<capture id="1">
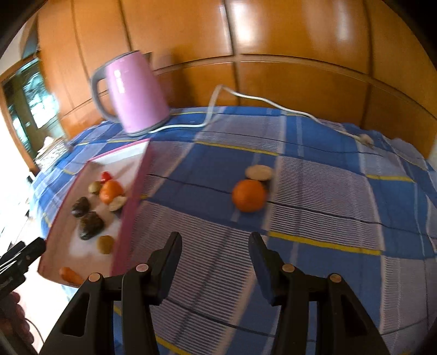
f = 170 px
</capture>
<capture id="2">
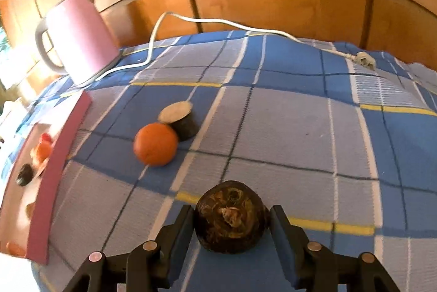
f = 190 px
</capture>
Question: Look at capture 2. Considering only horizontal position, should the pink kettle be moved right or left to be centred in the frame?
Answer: Right

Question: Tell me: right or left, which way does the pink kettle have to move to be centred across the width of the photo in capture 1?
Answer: Right

